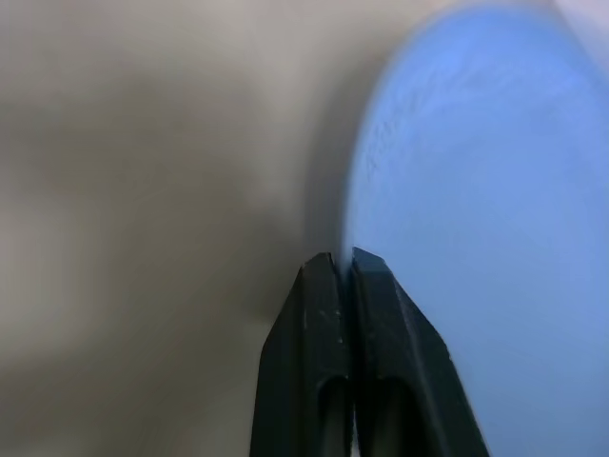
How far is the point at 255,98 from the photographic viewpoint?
110mm

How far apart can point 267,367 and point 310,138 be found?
2.84 inches

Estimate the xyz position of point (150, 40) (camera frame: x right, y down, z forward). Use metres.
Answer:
(-0.040, -0.050, 0.097)

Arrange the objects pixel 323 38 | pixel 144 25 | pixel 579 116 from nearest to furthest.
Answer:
pixel 144 25
pixel 323 38
pixel 579 116

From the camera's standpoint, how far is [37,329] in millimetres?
75

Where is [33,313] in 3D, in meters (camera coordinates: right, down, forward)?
(-0.055, 0.017, 0.075)

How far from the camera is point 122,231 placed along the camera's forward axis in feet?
0.279

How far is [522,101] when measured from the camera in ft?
0.509

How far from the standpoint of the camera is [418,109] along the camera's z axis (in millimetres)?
124

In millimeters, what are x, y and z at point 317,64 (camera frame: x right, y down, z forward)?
(4, -54, 121)

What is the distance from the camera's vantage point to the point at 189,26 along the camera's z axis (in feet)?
0.343

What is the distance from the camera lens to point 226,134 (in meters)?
0.102

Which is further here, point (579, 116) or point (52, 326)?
point (579, 116)

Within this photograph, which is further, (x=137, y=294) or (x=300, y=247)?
(x=300, y=247)

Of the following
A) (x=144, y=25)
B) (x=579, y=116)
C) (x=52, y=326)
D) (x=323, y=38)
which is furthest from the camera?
(x=579, y=116)

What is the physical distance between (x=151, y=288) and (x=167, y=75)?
55 mm

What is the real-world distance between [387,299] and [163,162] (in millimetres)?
62

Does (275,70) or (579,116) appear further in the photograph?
(579,116)

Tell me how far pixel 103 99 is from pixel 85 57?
1.1 cm

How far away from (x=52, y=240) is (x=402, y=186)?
0.308ft

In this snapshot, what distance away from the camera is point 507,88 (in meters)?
0.149

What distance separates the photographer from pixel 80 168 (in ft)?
0.270

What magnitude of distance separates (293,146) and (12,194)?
0.069m
